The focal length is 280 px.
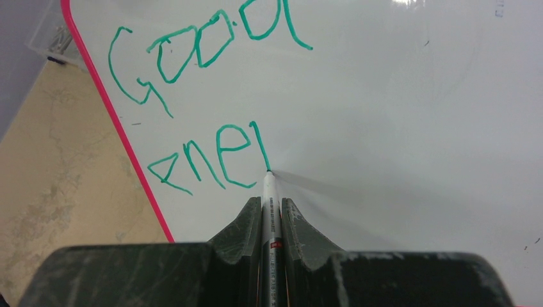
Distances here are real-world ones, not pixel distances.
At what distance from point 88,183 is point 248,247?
0.405m

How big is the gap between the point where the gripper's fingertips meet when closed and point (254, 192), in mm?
61

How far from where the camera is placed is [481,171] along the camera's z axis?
158 mm

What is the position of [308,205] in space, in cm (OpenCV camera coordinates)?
(2.3, 3.5, 19.9)

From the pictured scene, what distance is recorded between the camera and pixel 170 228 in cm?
24.6

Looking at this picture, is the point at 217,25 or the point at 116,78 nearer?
the point at 217,25

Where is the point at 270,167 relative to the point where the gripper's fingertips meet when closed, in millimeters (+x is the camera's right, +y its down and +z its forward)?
(-2, -19, 45)

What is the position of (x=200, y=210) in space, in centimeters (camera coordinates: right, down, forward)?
(-6.3, 4.4, 22.9)

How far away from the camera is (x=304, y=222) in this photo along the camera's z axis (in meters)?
0.106

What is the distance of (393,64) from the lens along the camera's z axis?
14.8 centimetres

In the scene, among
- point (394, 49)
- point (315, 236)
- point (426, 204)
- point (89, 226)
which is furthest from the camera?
point (89, 226)

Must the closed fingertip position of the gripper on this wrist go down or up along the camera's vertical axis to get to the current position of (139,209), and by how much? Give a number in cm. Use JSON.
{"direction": "down", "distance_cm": 4.0}

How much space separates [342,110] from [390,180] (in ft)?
0.182

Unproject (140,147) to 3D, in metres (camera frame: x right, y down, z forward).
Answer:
(-0.105, -0.008, 0.213)

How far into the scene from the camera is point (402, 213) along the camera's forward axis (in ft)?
0.599

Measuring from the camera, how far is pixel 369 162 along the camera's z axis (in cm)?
17.4

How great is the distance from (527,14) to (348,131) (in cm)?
9.8

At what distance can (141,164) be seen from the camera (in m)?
0.221

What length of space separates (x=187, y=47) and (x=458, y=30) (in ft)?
0.487

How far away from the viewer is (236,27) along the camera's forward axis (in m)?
0.158

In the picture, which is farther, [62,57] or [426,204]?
[62,57]

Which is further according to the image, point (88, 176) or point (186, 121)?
point (88, 176)

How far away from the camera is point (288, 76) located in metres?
0.163

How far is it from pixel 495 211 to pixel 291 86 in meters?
0.144

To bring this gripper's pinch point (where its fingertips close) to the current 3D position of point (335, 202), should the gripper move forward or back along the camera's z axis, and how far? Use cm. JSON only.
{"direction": "forward", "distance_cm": 4.5}

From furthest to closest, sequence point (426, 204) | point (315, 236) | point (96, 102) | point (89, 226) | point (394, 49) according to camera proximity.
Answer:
point (96, 102) > point (89, 226) > point (426, 204) > point (394, 49) > point (315, 236)

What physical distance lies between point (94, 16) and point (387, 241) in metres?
0.245
